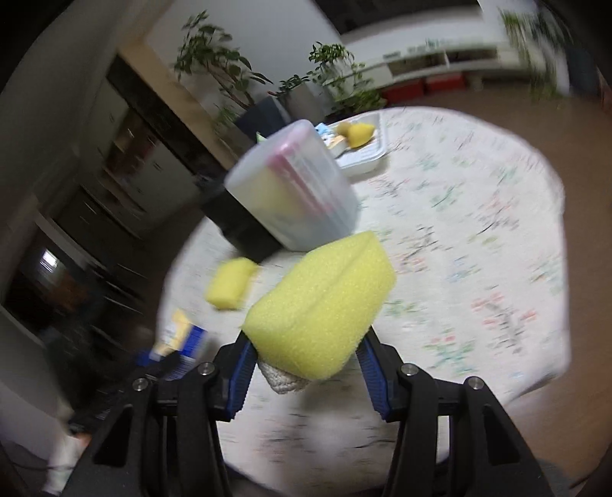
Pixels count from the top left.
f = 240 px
Q: If I'm looking through this camera, how far away is the surface at [280, 322]?
A: 0.092 meters
Q: Which of these two is further from the camera: the surface at [178, 171], the surface at [196, 323]?
A: The surface at [178, 171]
Q: Please estimate how far the surface at [280, 322] lies from the surface at [178, 171].
A: 3.182 meters
Q: farther from camera: the surface at [195, 129] than the surface at [264, 447]? Return a boolean.
A: True
Q: Is it the case that the surface at [257, 291] lies farther from the camera than the surface at [184, 447]? Return a boolean.
A: True
